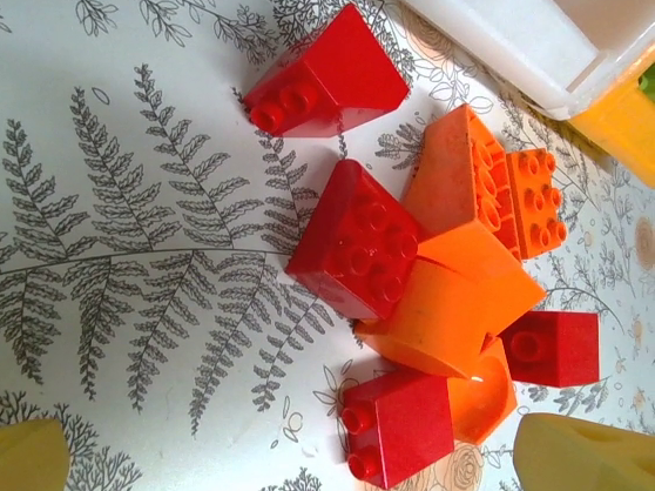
**Question:** Is the gripper located left or right of the orange block @ (541, 233) in the camera view?
**Answer:** Left

**Question:** Tell me whether the orange block @ (541, 233) is left or right of the orange brick @ (434, 333) in the image.
**Answer:** Right

**Question:** If someone slid the orange block @ (541, 233) over to the orange brick @ (434, 333), would it travel up or down in the frame?
**Answer:** Down

